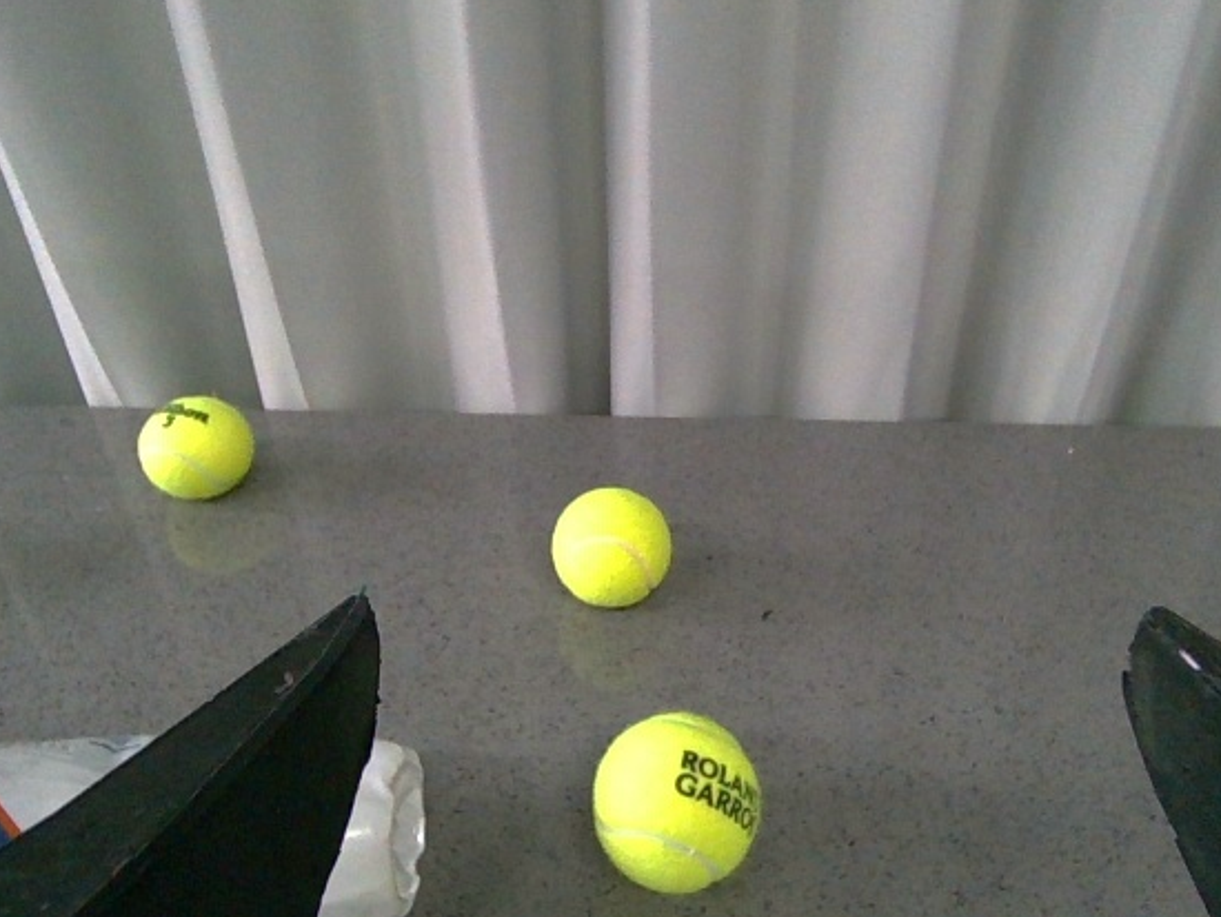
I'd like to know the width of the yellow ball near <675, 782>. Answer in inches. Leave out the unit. 2.6
